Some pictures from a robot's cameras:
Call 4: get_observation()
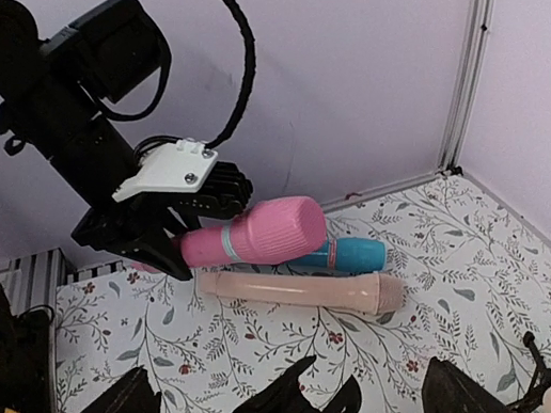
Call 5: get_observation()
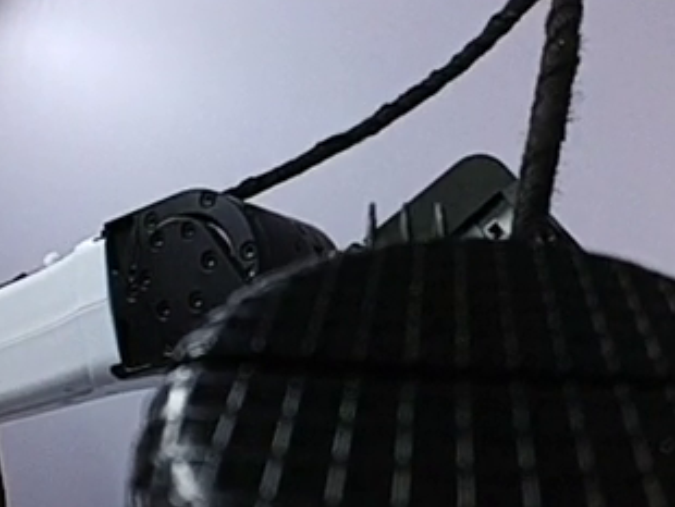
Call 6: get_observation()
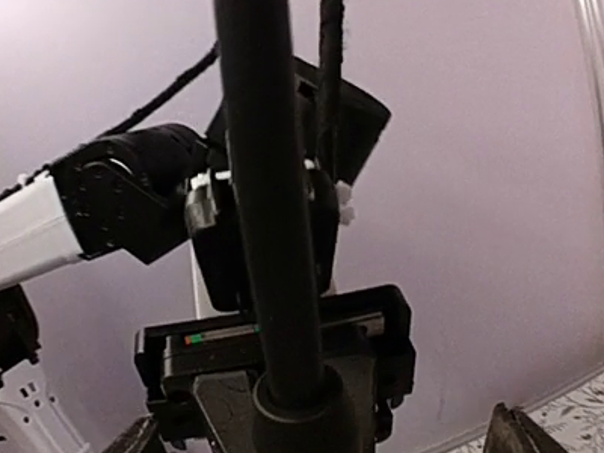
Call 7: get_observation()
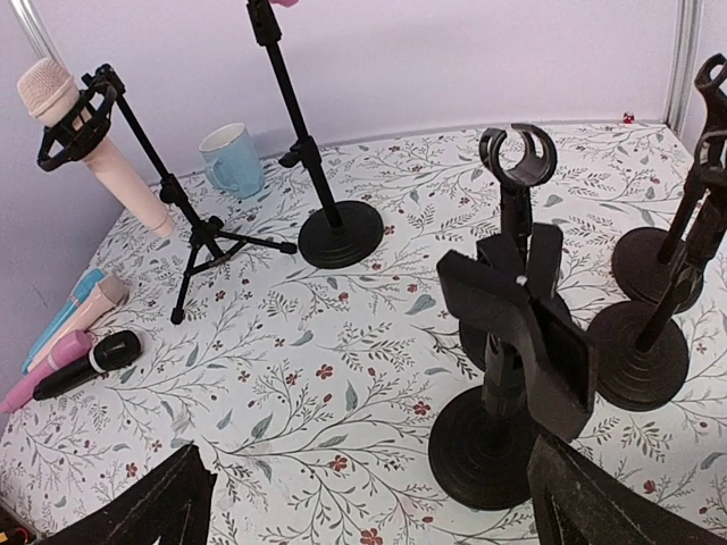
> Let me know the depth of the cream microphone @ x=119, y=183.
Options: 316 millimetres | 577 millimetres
316 millimetres
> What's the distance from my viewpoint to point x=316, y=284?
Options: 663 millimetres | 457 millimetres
457 millimetres
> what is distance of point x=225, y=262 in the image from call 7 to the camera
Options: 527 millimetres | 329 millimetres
527 millimetres
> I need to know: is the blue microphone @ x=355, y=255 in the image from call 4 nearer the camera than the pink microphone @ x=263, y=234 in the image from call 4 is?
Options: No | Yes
No
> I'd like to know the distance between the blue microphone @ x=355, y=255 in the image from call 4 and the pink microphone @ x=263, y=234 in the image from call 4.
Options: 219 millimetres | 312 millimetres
219 millimetres
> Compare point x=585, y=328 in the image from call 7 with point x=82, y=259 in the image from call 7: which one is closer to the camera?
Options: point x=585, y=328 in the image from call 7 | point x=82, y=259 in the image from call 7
point x=585, y=328 in the image from call 7
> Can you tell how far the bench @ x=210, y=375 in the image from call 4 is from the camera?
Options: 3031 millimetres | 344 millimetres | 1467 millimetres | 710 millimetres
344 millimetres
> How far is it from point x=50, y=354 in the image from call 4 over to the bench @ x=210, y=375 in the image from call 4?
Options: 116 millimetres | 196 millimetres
196 millimetres
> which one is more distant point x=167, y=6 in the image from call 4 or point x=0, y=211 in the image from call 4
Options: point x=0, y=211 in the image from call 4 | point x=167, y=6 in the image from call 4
point x=0, y=211 in the image from call 4
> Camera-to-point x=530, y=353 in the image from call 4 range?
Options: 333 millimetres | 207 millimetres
333 millimetres
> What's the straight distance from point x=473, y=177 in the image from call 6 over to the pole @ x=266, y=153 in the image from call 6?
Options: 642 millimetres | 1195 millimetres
642 millimetres
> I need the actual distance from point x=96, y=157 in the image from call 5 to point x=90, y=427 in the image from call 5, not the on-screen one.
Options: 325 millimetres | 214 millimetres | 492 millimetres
214 millimetres
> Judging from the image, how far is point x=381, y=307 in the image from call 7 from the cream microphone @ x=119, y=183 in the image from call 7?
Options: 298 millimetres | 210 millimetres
298 millimetres
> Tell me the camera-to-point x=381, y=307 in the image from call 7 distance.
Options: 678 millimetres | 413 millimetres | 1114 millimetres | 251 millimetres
413 millimetres
